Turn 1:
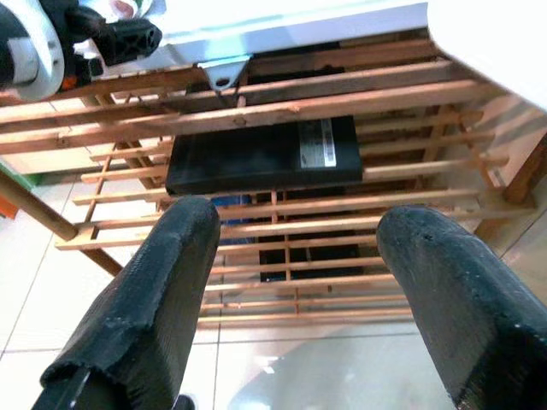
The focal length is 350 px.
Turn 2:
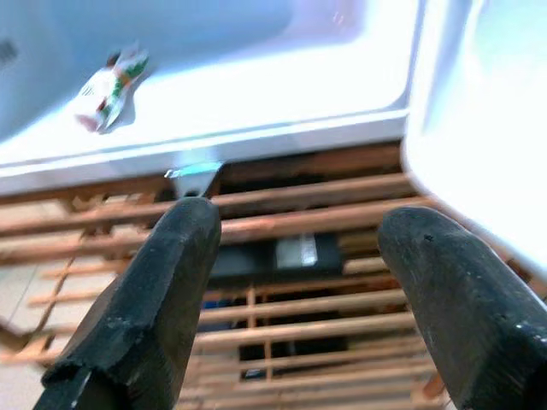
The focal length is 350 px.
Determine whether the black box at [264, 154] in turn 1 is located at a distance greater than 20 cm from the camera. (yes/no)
yes
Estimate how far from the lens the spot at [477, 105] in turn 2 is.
around 14.3 cm
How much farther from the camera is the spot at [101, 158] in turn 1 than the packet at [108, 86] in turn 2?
26.8 cm
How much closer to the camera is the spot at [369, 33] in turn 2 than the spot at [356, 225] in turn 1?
15.4 cm
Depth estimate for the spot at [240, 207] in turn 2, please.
around 26.8 cm
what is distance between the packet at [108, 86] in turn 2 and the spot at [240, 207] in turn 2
around 17.3 cm
